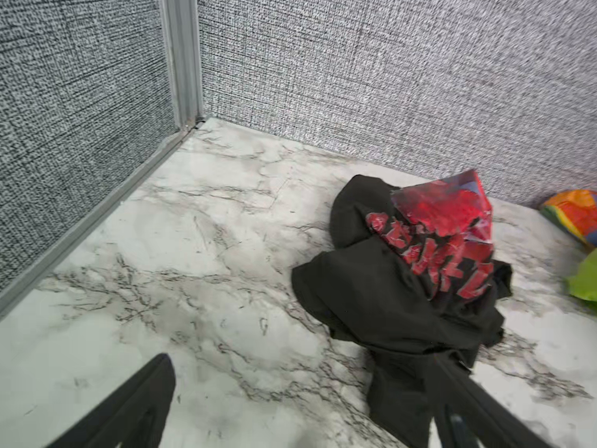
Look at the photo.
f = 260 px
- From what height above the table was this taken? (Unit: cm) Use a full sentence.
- The lens's height over the table is 25.2 cm.
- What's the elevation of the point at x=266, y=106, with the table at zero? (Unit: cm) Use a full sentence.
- Relative to the table, the height of the point at x=266, y=106 is 3.1 cm.
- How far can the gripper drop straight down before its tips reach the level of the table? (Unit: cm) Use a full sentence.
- The tool tip's height over the table is 15.2 cm.
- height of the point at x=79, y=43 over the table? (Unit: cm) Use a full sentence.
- Relative to the table, the height of the point at x=79, y=43 is 13.2 cm.
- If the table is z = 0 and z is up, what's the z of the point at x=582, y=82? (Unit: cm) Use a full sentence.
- Relative to the table, the height of the point at x=582, y=82 is 18.8 cm.
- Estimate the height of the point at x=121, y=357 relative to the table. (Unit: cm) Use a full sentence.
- Relative to the table, the height of the point at x=121, y=357 is 0.0 cm.
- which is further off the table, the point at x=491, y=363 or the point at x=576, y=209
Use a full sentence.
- The one that's higher is the point at x=576, y=209.
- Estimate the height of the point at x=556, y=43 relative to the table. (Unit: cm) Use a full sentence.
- Measured up from the table, the point at x=556, y=43 is at 22.2 cm.
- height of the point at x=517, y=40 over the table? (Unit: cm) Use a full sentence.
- The point at x=517, y=40 is 21.4 cm above the table.
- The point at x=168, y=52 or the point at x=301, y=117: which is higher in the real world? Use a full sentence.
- Of the point at x=168, y=52 and the point at x=301, y=117, the point at x=168, y=52 is higher.
